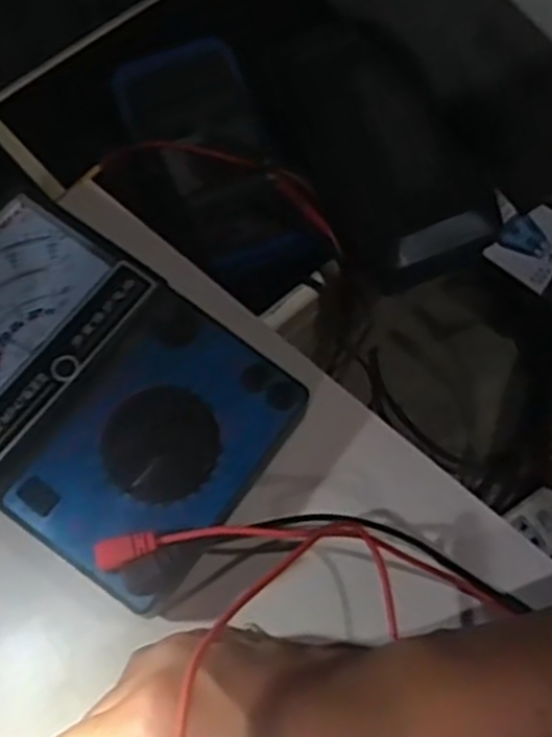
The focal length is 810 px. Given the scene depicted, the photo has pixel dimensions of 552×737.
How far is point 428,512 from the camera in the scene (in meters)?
0.354

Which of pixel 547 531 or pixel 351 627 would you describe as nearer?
pixel 351 627

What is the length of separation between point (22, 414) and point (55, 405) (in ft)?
0.043

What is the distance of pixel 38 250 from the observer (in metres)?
0.350

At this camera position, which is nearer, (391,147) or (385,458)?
(385,458)

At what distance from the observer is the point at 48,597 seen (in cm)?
33.3

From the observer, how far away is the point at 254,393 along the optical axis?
13.06 inches

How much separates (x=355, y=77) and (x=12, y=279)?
0.328m

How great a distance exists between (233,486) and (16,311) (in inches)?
4.69

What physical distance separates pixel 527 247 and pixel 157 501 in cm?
62.7

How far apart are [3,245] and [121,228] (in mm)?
66

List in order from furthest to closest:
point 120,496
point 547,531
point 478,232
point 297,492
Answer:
point 547,531 → point 478,232 → point 297,492 → point 120,496

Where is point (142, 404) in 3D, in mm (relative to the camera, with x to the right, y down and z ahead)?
(-54, 14, 327)

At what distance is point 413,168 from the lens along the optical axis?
0.561 metres

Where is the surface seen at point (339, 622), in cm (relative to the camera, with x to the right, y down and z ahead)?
(2.5, 10.2, 33.6)

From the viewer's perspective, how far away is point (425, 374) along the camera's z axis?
885mm

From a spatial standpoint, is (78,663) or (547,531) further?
(547,531)

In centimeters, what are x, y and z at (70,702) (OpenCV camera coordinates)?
(-8.0, 12.8, 32.3)

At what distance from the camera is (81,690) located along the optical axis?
0.323 meters

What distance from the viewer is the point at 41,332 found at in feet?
1.101

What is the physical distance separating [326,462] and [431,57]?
0.367 metres

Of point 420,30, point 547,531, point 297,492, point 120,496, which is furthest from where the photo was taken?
point 547,531

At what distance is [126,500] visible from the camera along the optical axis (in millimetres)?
312
